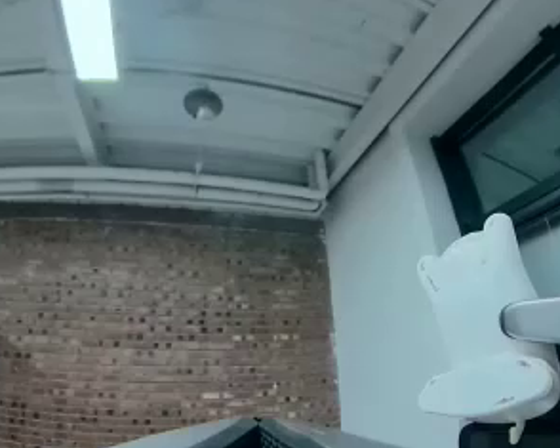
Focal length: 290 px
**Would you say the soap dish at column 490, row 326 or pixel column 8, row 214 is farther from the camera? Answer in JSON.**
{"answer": "pixel column 8, row 214"}

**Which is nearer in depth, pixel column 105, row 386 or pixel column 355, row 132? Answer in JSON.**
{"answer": "pixel column 105, row 386"}

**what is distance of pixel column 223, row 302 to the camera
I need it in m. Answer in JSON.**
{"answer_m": 1.96}

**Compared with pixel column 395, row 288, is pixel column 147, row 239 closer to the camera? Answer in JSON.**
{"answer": false}

